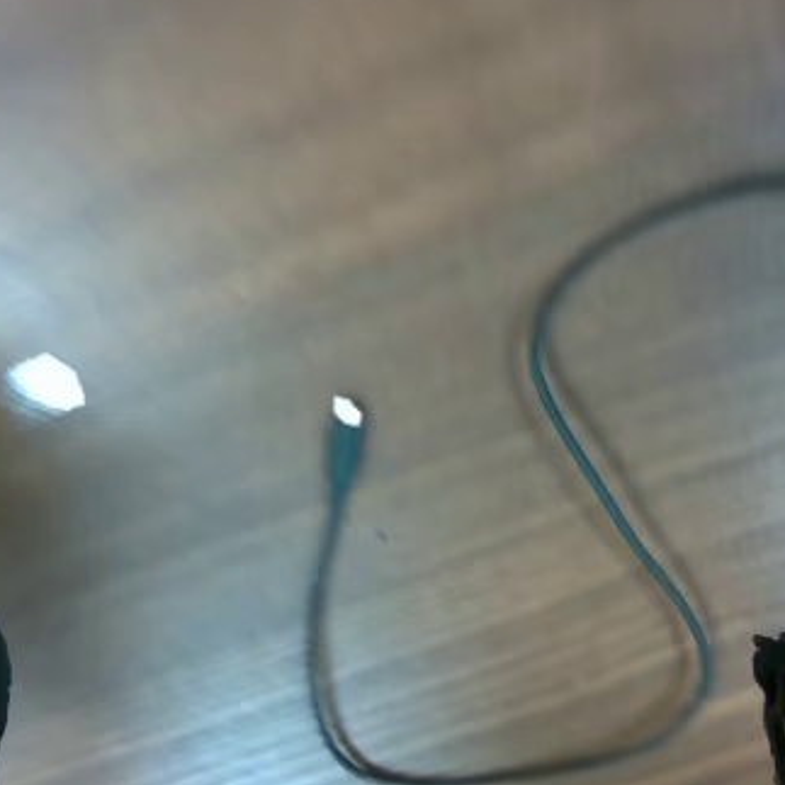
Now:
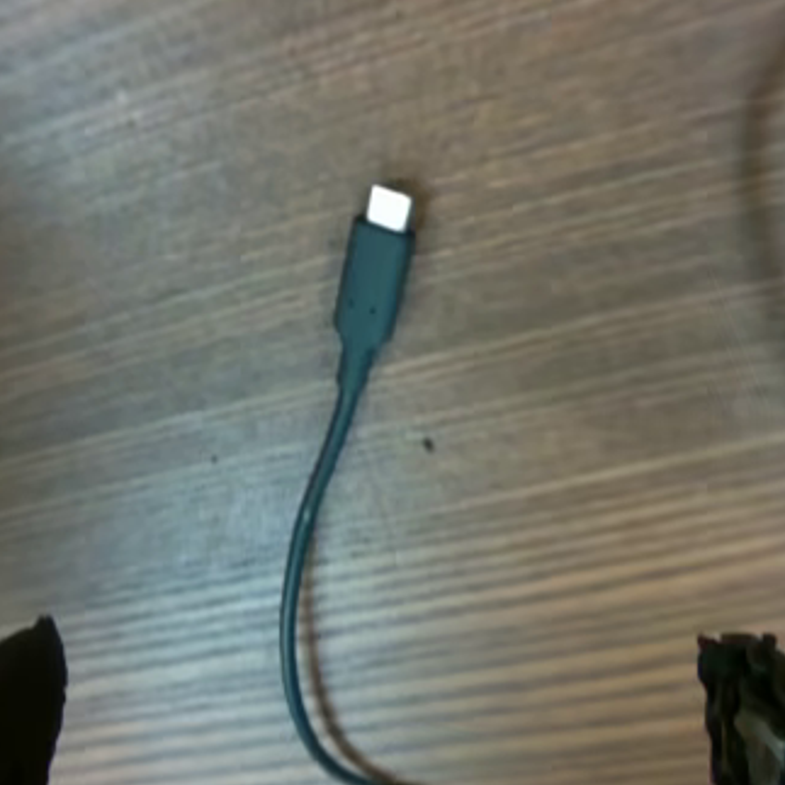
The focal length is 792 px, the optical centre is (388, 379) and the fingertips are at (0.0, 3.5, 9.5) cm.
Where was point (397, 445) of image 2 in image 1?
[364, 538]
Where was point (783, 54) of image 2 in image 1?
[515, 331]
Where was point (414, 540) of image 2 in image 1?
[380, 595]
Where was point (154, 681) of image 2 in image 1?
[226, 719]
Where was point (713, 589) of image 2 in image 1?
[551, 606]
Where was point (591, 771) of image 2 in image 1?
[506, 745]
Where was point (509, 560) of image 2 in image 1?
[435, 602]
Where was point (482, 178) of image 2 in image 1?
[391, 397]
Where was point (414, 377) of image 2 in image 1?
[369, 498]
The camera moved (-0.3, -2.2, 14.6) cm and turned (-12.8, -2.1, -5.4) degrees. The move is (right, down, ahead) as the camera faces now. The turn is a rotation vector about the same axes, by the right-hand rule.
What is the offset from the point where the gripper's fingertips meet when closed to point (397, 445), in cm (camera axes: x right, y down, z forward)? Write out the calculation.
In image 1: (364, 538)
Lens distortion: small
With the camera's turn undone = (364, 538) rotated by (12.8, 2.1, 5.4) degrees = (387, 358)
Shift in y = 358 - 445 = -87 px
Pixels from centre = 358 - 379 = -21 px
Depth = (focal length * move down - pixels from centre * move ahead) / shift = (792 * (-2.2) - (-21) * 14.6) / (-87) = (-1742.4 - (-306.6)) / (-87) = -1435.8 / (-87) = 16.5 cm
Right of the camera = (x - centre x) * depth / focal length = (397 - 388) * 16.5 / 792 = 0.2 cm
Down from the camera = (y - centre y) * depth / focal length = (445 - 379) * 16.5 / 792 = 1.4 cm
From the fingertips = (right, down, depth) - fingertips = (0.2, 1.4, 16.5) - (0.0, 3.5, 9.5) = (0.2, -2.1, 7.0) cm
Is that point where the fingertips would close? no
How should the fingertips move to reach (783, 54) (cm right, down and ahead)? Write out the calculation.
In image 1: (515, 331)
Lens distortion: small
With the camera's turn undone = (515, 331) rotated by (12.8, 2.1, 5.4) degrees = (563, 162)
Shift in x = 563 - 783 = -220 px
Pixels from centre = 563 - 388 = 175 px
Depth = (focal length * move right - pixels from centre * move ahead) / shift = (792 * (-0.3) - 175 * 14.6) / (-220) = (-237.6 - 2555) / (-220) = -2792.6 / (-220) = 12.7 cm
Right of the camera = (x - centre x) * depth / focal length = (783 - 388) * 12.7 / 792 = 6.3 cm
Down from the camera = (y - centre y) * depth / focal length = (54 - 379) * 12.7 / 792 = -5.2 cm
From the fingertips = (right, down, depth) - fingertips = (6.3, -5.2, 12.7) - (0.0, 3.5, 9.5) = (6.3, -8.7, 3.2) cm
Is that point where the fingertips would close? no
